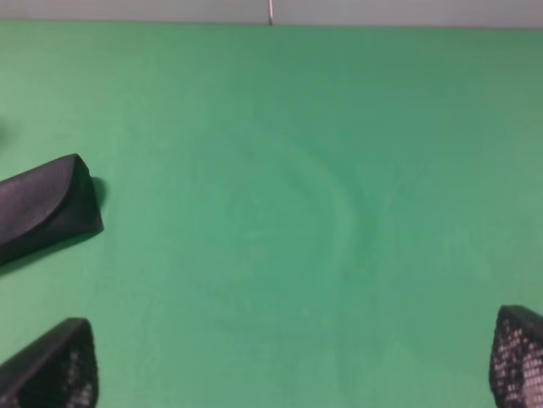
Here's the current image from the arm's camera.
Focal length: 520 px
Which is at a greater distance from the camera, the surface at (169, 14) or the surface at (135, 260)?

surface at (169, 14)

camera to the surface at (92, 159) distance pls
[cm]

51.7

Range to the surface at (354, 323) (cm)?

39.5

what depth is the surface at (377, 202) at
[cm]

47.0

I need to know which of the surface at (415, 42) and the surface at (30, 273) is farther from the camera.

surface at (415, 42)

